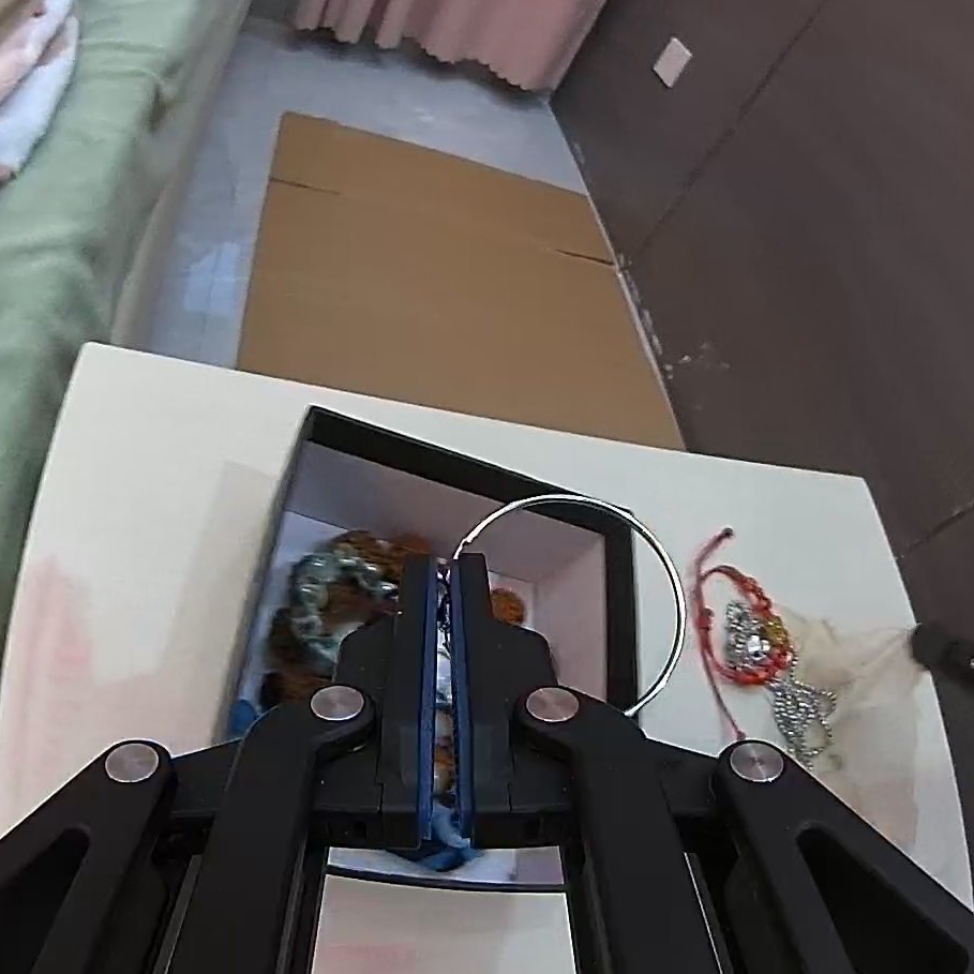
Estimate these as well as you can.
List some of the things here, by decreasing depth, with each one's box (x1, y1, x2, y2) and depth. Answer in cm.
1. brown cardboard sheet: [238, 113, 683, 448], 99.8 cm
2. red string bracelet: [693, 527, 794, 738], 24.3 cm
3. black open box: [230, 406, 639, 889], 20.8 cm

